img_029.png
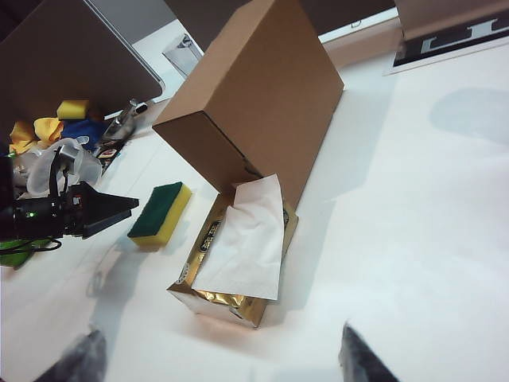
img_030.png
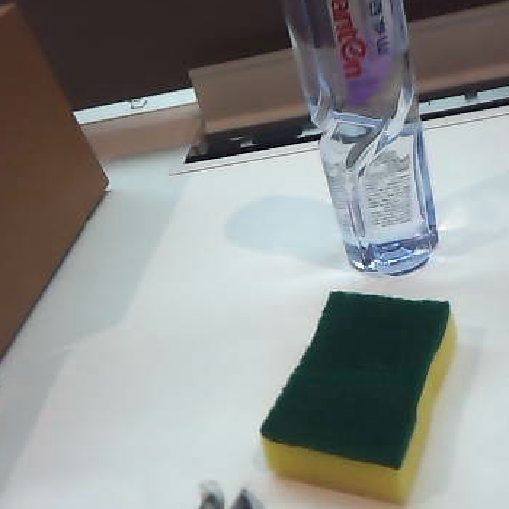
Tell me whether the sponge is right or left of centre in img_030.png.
Right

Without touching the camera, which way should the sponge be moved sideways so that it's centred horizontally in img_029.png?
Right

